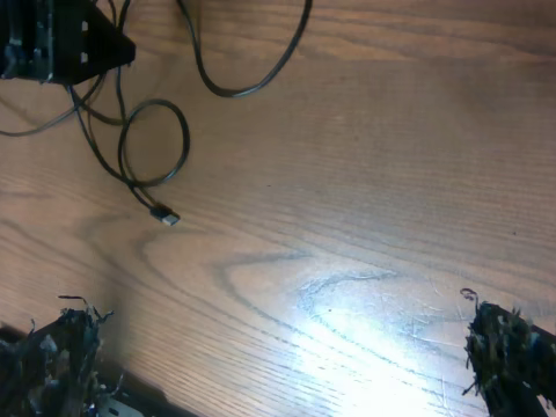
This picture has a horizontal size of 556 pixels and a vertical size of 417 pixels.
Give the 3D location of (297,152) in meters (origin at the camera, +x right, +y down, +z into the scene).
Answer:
(0.018, -0.053, 0.358)

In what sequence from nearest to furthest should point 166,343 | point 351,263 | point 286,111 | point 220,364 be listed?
point 351,263, point 286,111, point 220,364, point 166,343

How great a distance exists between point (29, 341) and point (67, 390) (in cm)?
1.8

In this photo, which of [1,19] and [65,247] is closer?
[1,19]

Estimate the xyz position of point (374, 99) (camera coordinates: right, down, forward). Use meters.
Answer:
(0.085, -0.096, 0.328)

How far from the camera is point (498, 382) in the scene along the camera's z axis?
3.45 inches

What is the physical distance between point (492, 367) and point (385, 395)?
0.888 ft

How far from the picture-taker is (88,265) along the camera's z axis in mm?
471

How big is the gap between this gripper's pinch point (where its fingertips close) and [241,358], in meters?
0.314

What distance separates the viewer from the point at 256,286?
37.6 cm

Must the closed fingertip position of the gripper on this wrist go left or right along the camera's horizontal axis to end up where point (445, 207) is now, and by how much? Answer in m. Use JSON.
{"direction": "right", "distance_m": 0.137}

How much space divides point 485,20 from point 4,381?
0.359 meters

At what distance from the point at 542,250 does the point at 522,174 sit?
0.193 feet

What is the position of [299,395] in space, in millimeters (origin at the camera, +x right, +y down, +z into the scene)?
(20, 178, 358)

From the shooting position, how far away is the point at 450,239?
305 mm

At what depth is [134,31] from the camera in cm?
43.8

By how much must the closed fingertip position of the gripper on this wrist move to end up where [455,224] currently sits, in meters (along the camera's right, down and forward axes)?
(0.144, -0.022, 0.208)

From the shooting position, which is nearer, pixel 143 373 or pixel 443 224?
pixel 443 224

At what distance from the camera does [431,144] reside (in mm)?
310

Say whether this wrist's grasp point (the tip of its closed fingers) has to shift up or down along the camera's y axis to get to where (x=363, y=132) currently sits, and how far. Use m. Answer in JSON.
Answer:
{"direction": "up", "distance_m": 0.101}

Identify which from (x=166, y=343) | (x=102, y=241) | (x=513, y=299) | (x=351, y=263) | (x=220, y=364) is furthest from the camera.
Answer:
(x=102, y=241)

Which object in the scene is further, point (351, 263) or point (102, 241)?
point (102, 241)

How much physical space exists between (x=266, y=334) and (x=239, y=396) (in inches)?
3.00

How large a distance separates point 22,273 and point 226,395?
1.151 ft

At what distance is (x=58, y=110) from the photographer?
49.2cm

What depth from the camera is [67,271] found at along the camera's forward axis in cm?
48.7

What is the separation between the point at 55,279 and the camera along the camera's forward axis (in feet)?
1.632
